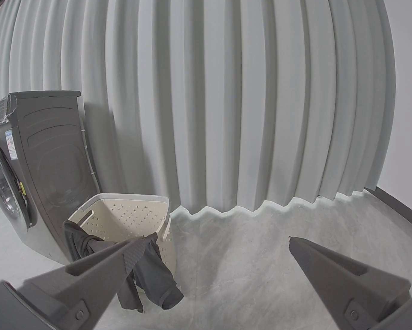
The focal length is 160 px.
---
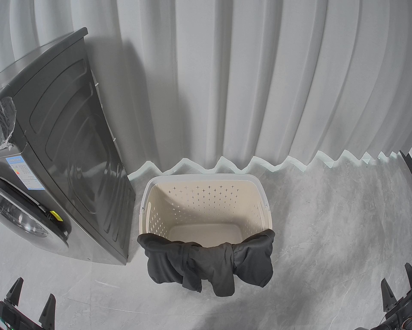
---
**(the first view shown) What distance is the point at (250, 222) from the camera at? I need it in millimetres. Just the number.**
961

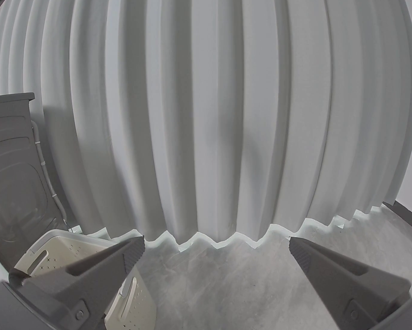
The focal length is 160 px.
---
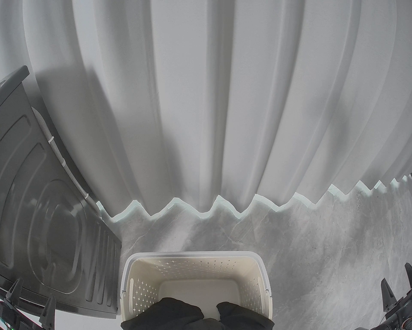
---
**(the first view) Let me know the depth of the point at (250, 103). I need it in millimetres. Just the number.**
823

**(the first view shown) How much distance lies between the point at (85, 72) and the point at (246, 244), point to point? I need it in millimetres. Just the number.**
1375

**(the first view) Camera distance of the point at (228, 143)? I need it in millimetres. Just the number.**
879

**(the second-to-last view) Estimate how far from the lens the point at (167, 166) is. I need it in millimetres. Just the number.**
632

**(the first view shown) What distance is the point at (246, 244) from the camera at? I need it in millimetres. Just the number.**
792

